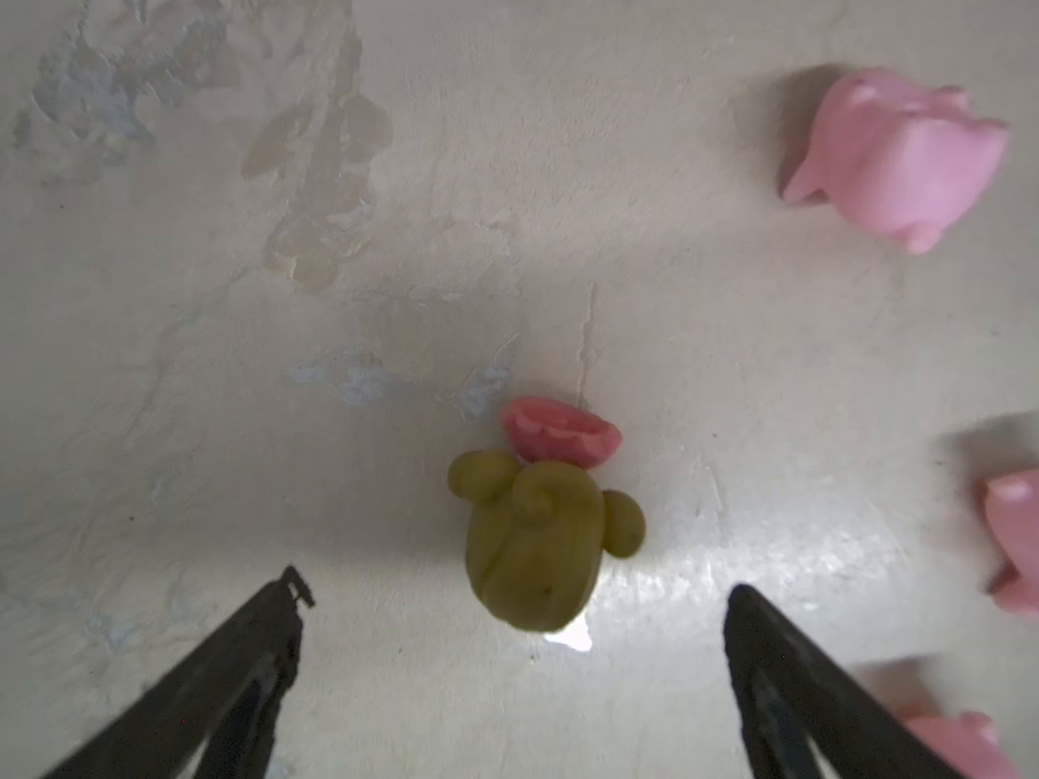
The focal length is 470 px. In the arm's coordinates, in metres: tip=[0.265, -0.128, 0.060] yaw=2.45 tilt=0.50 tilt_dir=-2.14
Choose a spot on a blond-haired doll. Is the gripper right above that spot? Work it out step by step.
Blond-haired doll: pixel (539, 542)
Where the gripper would land: (512, 578)
Error right in the image: about 0.006 m
Error up in the image: about 0.008 m
Image right, in the arm's axes = (cos(yaw), sin(yaw)) = (cos(2.45), sin(2.45)) = (-0.770, 0.638)
Image up, in the arm's axes = (-sin(yaw), cos(yaw)) = (-0.638, -0.770)
Move = error right * image right + error up * image up = 0.006 * (-0.770, 0.638) + 0.008 * (-0.638, -0.770) = (-0.010, -0.002) m
New position = tip + move = (0.265, -0.128) + (-0.010, -0.002) = (0.255, -0.130) m
Length of the move = sqrt((-0.010)^2 + (-0.002)^2) = 0.010 m
Lined up (within 0.02 m)? 0.010 < 0.02, so yes
